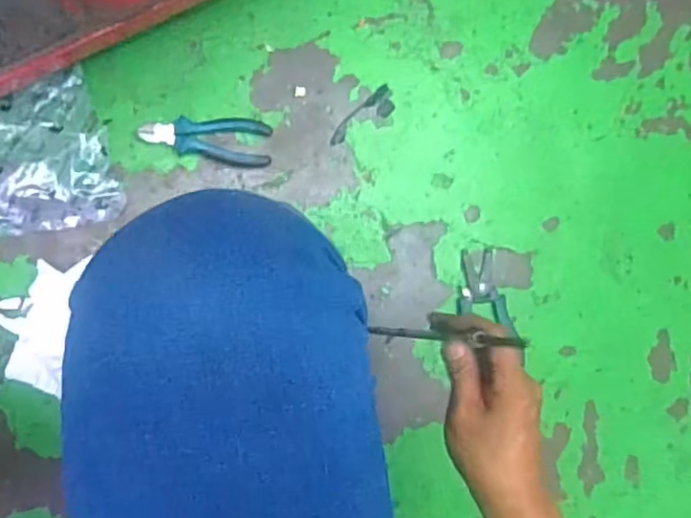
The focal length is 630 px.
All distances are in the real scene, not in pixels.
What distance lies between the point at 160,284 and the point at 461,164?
1.908 ft

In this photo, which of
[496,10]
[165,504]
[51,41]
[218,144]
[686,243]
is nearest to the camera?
[165,504]

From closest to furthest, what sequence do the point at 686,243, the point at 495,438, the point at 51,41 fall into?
1. the point at 495,438
2. the point at 51,41
3. the point at 686,243

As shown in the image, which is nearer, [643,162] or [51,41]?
[51,41]

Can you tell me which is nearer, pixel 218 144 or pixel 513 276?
pixel 218 144

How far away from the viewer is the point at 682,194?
92.5cm

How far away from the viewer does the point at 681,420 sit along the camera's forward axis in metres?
0.92

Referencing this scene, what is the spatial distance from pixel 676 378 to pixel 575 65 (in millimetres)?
462

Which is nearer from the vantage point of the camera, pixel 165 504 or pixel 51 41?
pixel 165 504

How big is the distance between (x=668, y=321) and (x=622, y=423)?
157 mm

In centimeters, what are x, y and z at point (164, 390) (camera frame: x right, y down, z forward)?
(-9.3, 6.7, 31.9)

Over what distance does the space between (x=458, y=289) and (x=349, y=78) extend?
0.997ft

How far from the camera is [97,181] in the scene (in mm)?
660

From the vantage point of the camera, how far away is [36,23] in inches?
21.98

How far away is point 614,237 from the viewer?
0.89 meters

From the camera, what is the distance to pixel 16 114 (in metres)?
0.65

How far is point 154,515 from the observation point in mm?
316

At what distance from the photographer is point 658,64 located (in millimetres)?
907

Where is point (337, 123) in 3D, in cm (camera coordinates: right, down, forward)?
(-1.0, -17.0, 78.1)

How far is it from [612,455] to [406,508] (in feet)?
0.99

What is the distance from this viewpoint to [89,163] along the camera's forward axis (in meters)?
0.66

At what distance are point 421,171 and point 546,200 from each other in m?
0.18

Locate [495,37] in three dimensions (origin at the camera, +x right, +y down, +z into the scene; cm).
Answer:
(19.8, -29.3, 83.2)
